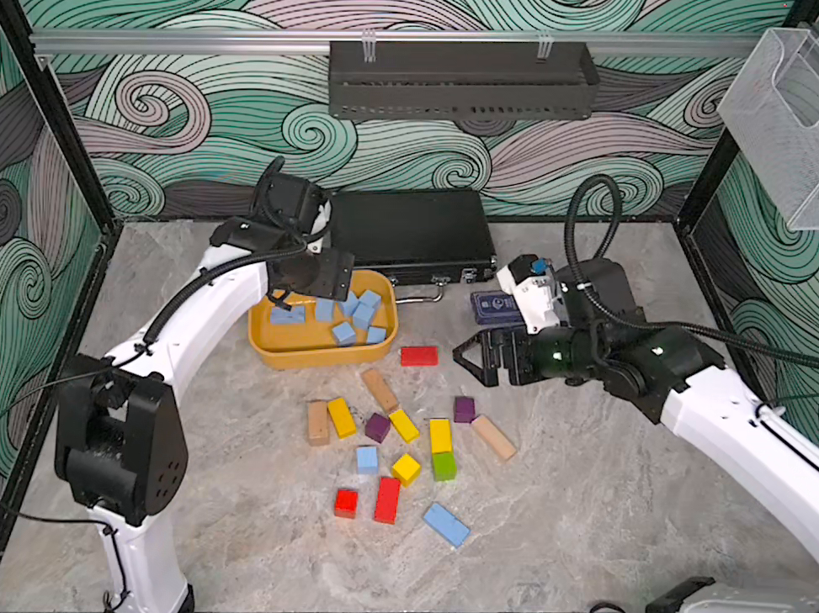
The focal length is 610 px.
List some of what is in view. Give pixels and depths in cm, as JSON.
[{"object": "purple cube", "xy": [378, 426], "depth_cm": 93.1}, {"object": "red flat block", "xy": [408, 354], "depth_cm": 103.9}, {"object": "green cube", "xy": [445, 467], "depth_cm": 90.8}, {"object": "red cube", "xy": [346, 503], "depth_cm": 86.7}, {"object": "red long block", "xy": [387, 488], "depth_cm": 88.1}, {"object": "black ribbed case", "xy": [374, 227], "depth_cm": 118.1}]
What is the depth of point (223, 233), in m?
0.649
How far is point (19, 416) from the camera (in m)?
0.983
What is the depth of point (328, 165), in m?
1.184
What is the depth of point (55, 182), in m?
1.096
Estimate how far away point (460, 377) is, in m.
1.010
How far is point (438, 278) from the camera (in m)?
1.111
